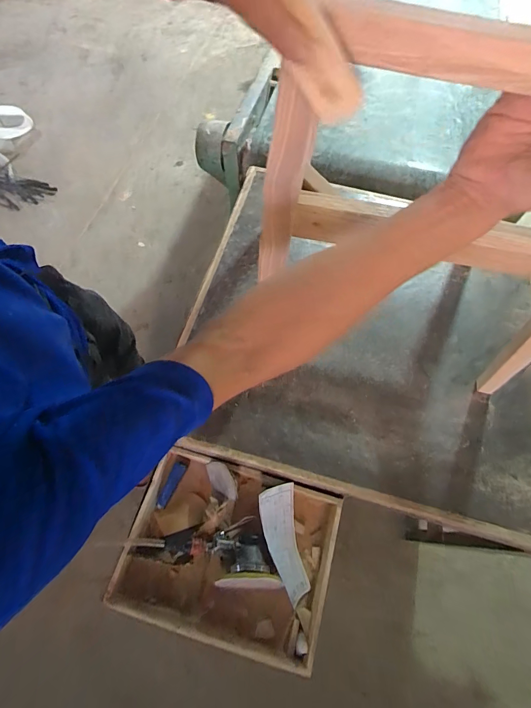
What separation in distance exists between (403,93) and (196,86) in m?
1.652

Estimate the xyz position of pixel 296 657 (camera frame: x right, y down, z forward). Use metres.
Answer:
(0.052, 0.504, 0.597)

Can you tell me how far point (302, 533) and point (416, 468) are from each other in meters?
0.261

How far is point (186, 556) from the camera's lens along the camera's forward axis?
0.671m

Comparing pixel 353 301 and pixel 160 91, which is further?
pixel 160 91

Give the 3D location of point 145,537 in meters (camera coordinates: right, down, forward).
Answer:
(-0.224, 0.344, 0.671)

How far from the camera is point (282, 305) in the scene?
1.059ft

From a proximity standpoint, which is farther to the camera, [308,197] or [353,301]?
[308,197]

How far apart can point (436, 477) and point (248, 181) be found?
2.906ft

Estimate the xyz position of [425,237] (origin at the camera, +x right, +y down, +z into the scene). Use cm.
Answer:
(13.9, -10.1, 31.1)

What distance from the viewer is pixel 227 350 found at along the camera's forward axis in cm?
32.0

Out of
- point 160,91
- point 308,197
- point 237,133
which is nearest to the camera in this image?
point 308,197

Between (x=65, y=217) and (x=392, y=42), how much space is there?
1983mm

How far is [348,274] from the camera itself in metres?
0.314

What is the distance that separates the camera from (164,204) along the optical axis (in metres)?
1.886

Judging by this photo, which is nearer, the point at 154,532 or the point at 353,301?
the point at 353,301

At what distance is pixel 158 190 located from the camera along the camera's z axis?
6.243 ft

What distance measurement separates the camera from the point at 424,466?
0.709 metres

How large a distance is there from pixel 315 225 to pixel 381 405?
0.454 meters

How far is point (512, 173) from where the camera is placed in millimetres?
287

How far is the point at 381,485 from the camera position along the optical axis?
2.242 feet

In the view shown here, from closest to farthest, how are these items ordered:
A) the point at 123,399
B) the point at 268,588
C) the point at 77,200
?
the point at 123,399, the point at 268,588, the point at 77,200

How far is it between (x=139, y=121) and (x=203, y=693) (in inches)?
100.99
